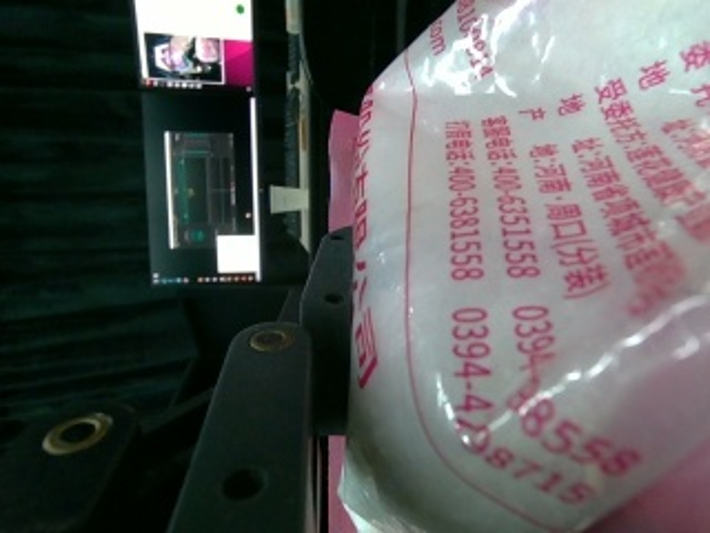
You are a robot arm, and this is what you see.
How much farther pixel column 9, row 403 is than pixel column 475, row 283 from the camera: 2.74 m.
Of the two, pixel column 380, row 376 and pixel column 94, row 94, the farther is pixel column 94, row 94.
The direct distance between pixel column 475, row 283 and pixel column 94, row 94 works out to 3.04 m.
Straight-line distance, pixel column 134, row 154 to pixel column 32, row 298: 0.96 m.
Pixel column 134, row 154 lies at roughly 2.69 m from the camera.
